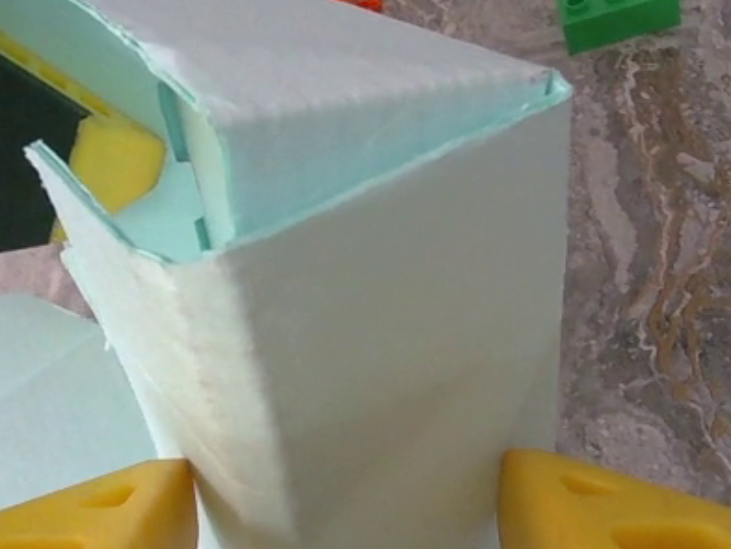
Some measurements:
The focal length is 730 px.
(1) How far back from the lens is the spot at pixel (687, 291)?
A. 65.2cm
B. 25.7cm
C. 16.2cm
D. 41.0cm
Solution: B.
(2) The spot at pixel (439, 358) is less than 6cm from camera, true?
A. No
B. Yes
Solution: A.
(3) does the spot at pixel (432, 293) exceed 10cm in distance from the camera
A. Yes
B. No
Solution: B.
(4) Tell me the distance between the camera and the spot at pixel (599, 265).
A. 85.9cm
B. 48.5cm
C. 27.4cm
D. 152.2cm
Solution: C.
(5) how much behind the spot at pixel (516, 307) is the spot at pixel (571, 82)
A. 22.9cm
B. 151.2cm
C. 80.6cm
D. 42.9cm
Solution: A.
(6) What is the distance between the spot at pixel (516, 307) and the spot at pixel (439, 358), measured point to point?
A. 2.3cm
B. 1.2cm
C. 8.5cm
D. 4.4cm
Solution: B.
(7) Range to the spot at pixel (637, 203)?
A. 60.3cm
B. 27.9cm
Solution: B.
